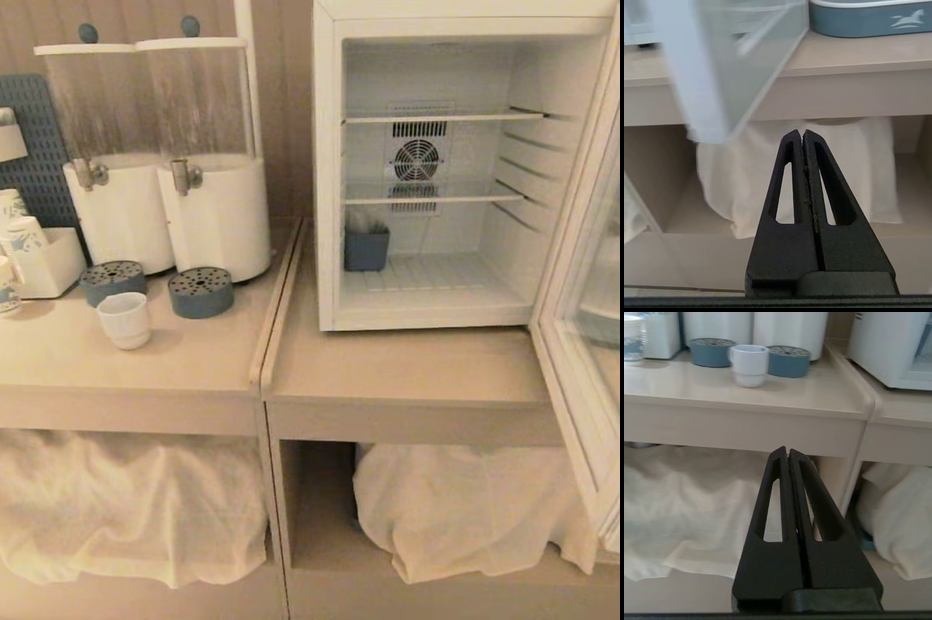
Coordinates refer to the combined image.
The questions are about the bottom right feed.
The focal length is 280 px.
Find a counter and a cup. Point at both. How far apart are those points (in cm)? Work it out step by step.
Counter: at (661, 393), depth ≈ 53.1 cm
Cup: at (749, 364), depth ≈ 56.0 cm
Offset in the image plane ≈ 18.0 cm
Depth offset = 56.0 - 53.1 = 2.9 cm
Straight-line distance = √(offset in the image plane² + depth offset²) = √(18.0² + 2.9²) = 18.2 cm
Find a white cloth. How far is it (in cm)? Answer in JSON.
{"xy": [669, 499], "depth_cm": 79.0}
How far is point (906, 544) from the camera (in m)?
0.824
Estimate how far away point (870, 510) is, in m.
0.864
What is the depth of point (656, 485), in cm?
79.2
